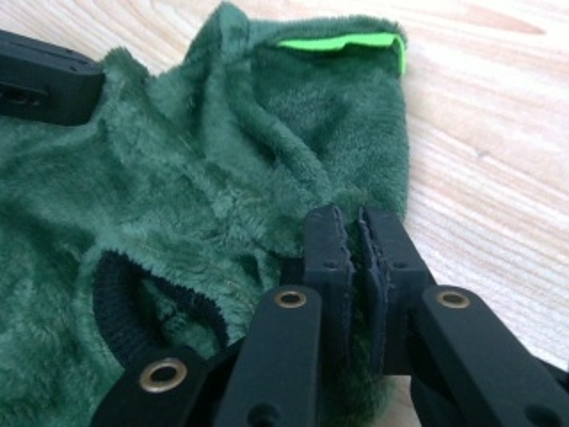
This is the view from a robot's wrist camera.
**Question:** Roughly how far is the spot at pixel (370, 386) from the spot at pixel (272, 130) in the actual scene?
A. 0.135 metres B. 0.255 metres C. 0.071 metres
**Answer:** C

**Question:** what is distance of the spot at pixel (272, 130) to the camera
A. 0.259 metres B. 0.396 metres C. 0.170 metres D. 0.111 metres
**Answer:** D

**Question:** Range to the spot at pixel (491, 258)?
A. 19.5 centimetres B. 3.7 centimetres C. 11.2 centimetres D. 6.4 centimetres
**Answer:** C

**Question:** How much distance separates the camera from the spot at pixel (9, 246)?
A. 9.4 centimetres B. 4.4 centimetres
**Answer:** A

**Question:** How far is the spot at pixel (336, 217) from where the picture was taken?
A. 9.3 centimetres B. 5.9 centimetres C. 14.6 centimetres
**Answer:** A

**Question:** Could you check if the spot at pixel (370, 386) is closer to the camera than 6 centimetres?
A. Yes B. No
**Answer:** B

